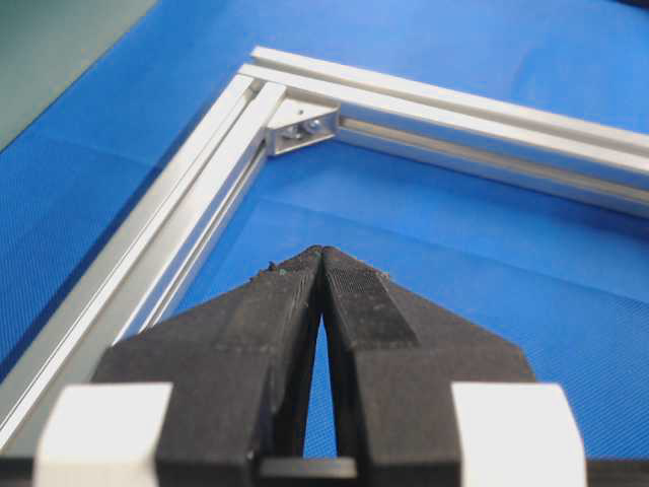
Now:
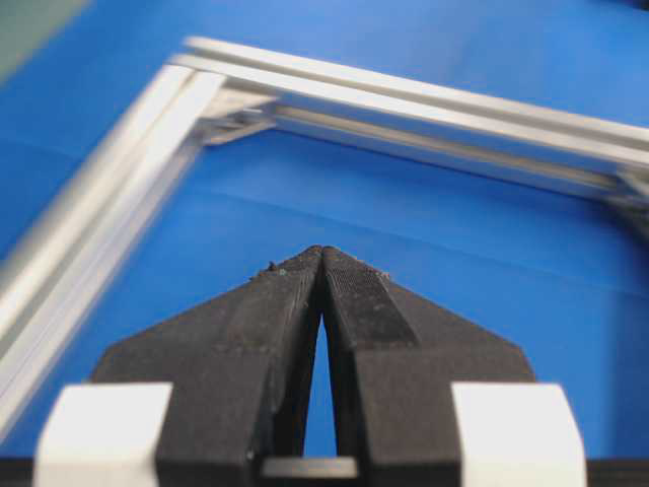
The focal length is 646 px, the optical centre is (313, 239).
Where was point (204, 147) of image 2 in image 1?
[269, 157]
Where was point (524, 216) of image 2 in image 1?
[589, 236]
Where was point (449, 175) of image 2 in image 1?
[512, 192]
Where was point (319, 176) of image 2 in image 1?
[381, 189]
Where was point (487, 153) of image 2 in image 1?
[552, 171]
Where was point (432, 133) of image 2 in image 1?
[496, 149]
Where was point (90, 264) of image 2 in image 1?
[160, 272]
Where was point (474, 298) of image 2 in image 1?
[539, 319]
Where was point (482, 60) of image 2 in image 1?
[544, 75]
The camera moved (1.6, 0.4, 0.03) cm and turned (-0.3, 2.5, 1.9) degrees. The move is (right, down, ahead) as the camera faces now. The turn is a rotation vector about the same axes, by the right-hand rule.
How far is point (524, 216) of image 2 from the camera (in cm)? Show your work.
In image 1: (589, 236)
Lens distortion: small
Corrected for the turn = (589, 236) rotated by (0.3, -2.5, -1.9) degrees = (556, 224)
Disparity in x = 556 - 524 = 32 px
Pixels from centre = 556 - 313 = 243 px
Depth = (focal length · move right - pixels from centre · move ahead) / disparity = (646 · 1.6 - 243 · 0.03) / 32 = (1033.6 - 7.29) / 32 = 1026.31 / 32 = 32.1 cm
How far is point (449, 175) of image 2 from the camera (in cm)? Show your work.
In image 1: (512, 192)
Lens distortion: small
Corrected for the turn = (512, 192) rotated by (0.3, -2.5, -1.9) degrees = (480, 183)
Disparity in x = 480 - 449 = 31 px
Pixels from centre = 480 - 313 = 167 px
Depth = (focal length · move right - pixels from centre · move ahead) / disparity = (646 · 1.6 - 167 · 0.03) / 31 = (1033.6 - 5.01) / 31 = 1028.59 / 31 = 33.2 cm
